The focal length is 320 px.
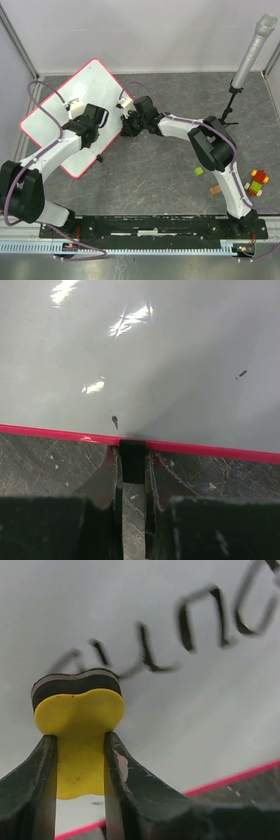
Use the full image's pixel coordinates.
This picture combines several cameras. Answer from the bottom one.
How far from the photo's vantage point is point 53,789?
0.368 ft

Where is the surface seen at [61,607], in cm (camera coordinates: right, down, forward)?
(-3.1, -3.7, 12.3)

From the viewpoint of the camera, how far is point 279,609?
0.483 feet

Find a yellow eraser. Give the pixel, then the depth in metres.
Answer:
(79,707), 0.131 metres

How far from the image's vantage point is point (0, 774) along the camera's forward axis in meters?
0.173

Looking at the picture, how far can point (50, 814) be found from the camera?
10.2 centimetres

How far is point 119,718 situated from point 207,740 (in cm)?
7.8

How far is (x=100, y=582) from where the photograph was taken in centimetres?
11.9

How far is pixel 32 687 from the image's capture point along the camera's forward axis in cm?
14.1

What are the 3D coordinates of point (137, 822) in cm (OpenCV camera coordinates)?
(-0.1, 2.3, 6.1)

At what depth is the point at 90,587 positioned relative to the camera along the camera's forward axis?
0.392ft

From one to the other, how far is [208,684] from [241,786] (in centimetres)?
12.2

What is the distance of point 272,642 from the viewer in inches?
6.25

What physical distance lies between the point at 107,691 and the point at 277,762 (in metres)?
0.152

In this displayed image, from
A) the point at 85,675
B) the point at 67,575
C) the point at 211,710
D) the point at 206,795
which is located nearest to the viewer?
the point at 67,575

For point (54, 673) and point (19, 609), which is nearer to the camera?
point (19, 609)

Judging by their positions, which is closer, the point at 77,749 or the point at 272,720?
the point at 77,749

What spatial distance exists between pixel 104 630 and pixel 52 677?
1.21 inches
